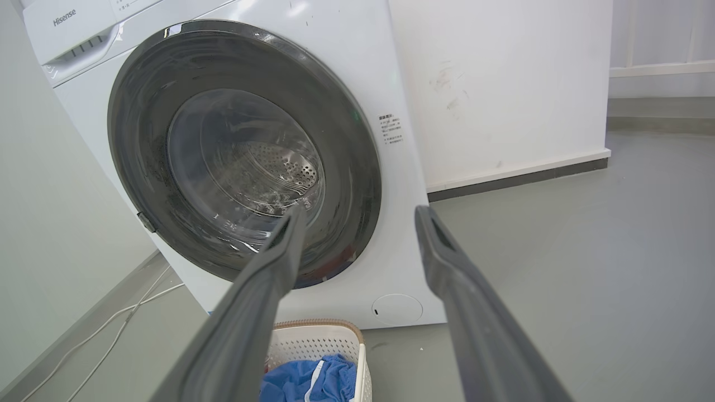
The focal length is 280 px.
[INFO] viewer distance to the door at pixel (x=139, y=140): 18.6 in
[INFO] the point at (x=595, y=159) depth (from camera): 37.8 in
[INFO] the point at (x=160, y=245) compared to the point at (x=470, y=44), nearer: the point at (x=160, y=245)
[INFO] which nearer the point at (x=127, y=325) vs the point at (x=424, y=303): the point at (x=424, y=303)
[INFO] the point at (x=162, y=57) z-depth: 15.3 in
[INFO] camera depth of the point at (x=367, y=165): 16.1 in
